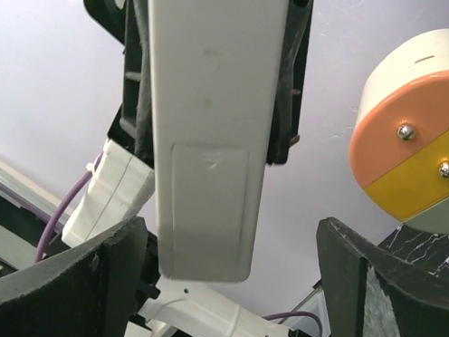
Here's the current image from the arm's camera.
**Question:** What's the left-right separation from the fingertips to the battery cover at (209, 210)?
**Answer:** left: 0.2 inches

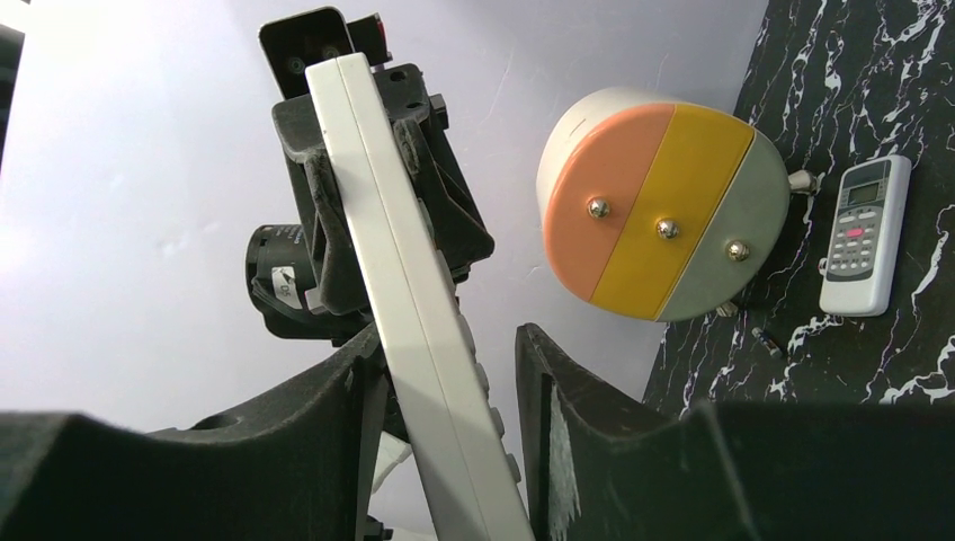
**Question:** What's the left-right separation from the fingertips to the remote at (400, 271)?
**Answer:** left: 0.4 inches

